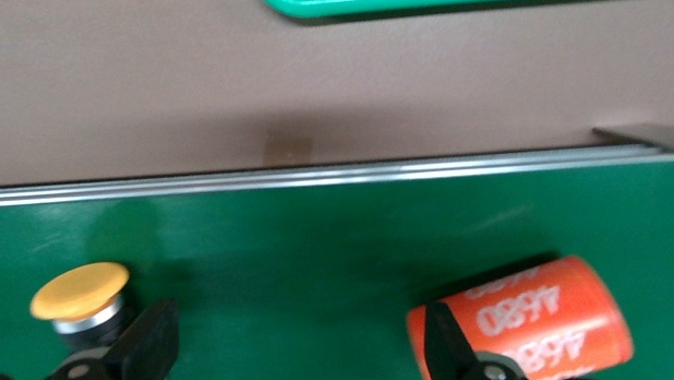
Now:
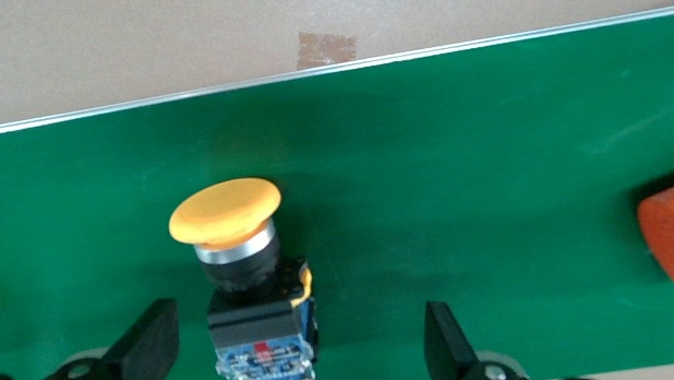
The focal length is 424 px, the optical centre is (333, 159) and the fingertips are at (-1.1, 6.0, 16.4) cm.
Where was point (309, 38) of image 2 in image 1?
[276, 135]
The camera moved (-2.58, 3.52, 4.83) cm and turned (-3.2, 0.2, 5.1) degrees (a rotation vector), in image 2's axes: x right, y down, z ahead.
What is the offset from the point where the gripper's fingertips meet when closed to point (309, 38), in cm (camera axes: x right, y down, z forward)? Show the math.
In image 1: (276, 135)
Lens distortion: small
Corrected for the turn = (276, 135) rotated by (3.2, -0.2, -5.1) degrees = (271, 116)
Shift in y = 116 - 38 = 78 px
Pixels from centre = 116 - 159 = -43 px
Depth = (focal length * move down - pixels from centre * move ahead) / shift = (424 * 3.52 - (-43) * 4.83) / 78 = (1492.48 - (-207.69)) / 78 = 1700.17 / 78 = 21.8 cm
Right of the camera = (x - centre x) * depth / focal length = (309 - 333) * 21.8 / 424 = -1.2 cm
Down from the camera = (y - centre y) * depth / focal length = (38 - 159) * 21.8 / 424 = -6.2 cm
Offset = (right, down, depth) - fingertips = (-1.2, -6.2, 21.8) - (-1.1, 6.0, 16.4) = (-0.1, -12.2, 5.4) cm
Would the fingertips close on that exact spot? no
